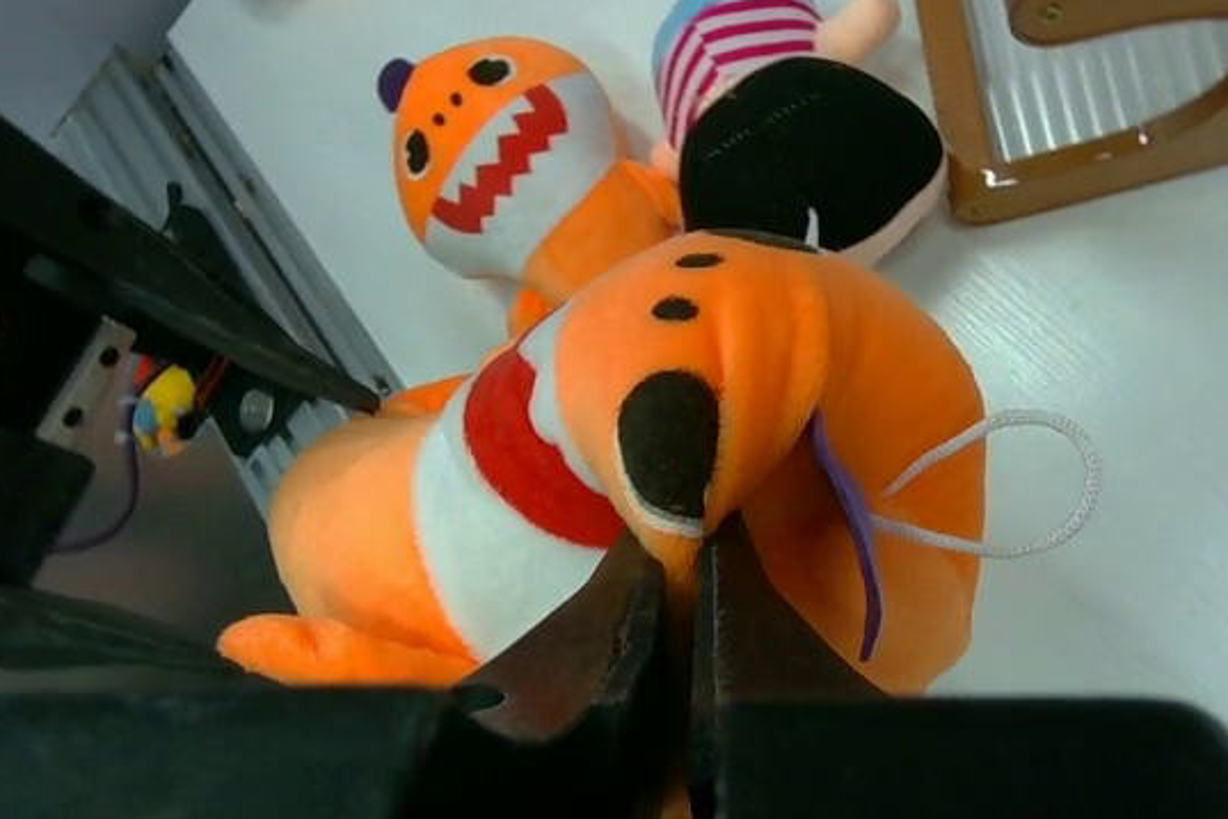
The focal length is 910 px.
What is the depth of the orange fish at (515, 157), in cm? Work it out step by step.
Real span ≈ 11.6 cm
Edges: (411, 228), (606, 97)
Span in pixels = sqrt((606 - 411)^2 + (228 - 97)^2) = 235 px
Distance from the camera = focal length * real span / span in pixels = 910 * 11.6 / 235 = 44.9 cm
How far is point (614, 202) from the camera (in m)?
0.43
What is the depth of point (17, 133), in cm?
20.6
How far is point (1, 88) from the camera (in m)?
0.69
